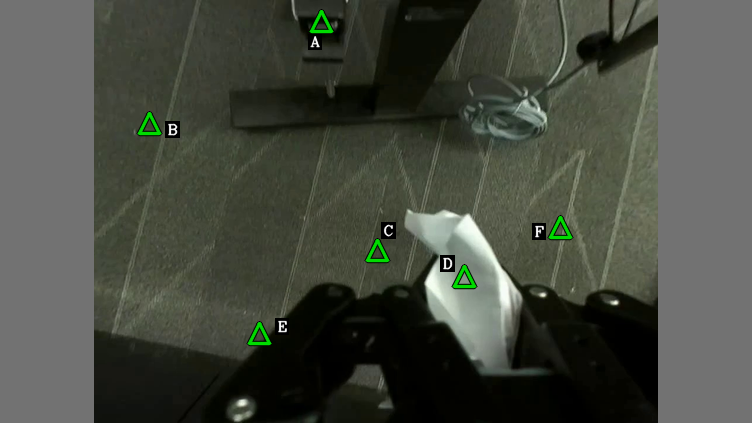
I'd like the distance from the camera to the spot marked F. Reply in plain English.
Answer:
Roughly 0.904 m from the viewpoint.
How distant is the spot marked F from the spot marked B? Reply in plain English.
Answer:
It comes to 0.863 m.
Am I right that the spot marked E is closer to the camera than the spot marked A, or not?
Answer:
no
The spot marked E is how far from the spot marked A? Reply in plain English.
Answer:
roughly 0.767 m
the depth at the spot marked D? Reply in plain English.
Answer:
About 0.123 m from the camera.
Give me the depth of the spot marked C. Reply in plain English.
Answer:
Maybe 0.879 m.
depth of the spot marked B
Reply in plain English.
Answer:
0.859 m, roughly.
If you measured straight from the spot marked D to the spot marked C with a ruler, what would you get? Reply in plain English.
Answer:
About 0.760 m apart.
